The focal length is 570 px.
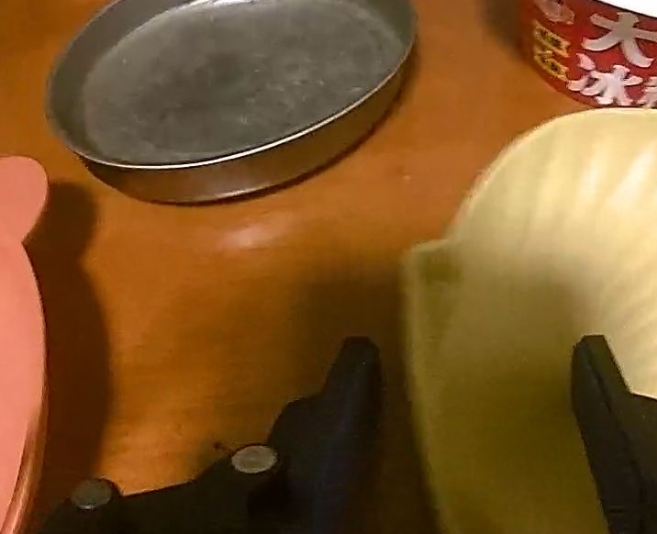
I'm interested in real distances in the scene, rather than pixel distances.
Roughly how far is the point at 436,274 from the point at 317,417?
4.3cm

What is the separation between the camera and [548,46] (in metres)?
0.17

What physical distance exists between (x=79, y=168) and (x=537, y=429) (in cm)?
16.9

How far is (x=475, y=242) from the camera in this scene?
0.418ft

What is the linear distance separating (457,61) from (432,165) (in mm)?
55

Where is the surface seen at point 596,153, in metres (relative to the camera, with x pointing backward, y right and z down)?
(-0.137, 0.072, -0.030)

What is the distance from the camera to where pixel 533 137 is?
0.448 feet

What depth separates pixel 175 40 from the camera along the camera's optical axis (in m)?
0.22

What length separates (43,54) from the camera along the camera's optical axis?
0.771ft

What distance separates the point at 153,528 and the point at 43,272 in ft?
0.37

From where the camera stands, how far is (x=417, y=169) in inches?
6.69

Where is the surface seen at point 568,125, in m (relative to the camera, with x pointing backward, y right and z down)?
(-0.137, 0.063, -0.038)

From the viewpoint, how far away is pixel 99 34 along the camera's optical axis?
20.8cm

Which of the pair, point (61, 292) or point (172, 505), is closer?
point (172, 505)

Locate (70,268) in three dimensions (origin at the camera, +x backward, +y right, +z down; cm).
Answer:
(-16.4, -8.2, 0.2)

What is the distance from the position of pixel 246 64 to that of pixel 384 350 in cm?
12.6

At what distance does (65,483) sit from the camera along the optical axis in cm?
12.8

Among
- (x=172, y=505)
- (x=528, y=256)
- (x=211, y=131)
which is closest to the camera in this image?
(x=172, y=505)

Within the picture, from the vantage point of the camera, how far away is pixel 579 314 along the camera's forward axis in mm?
131

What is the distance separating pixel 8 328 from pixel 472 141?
148 millimetres

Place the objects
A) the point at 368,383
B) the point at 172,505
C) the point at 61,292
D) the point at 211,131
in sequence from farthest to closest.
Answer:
the point at 211,131, the point at 61,292, the point at 368,383, the point at 172,505

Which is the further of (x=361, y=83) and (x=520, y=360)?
(x=361, y=83)

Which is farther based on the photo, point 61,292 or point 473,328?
point 61,292
